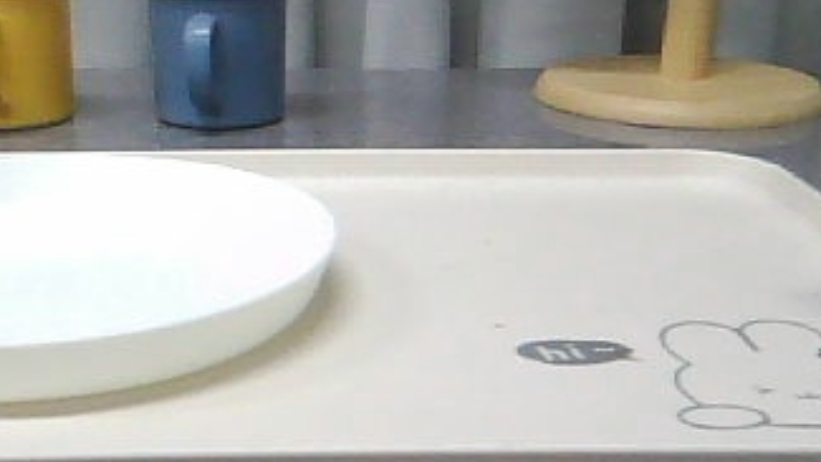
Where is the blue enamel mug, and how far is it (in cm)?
(215, 34), 58.7 cm
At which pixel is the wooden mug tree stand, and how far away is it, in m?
(685, 84), 0.665 m
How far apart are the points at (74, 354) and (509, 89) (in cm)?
55.2
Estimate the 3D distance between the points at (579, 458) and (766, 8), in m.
0.623
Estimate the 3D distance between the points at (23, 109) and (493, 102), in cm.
32.7
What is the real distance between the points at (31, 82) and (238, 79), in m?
0.100
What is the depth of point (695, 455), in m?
0.266
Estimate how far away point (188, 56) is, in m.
0.595
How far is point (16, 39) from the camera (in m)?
0.593
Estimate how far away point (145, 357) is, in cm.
31.1
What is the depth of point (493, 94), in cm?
80.0
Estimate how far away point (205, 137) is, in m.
0.615
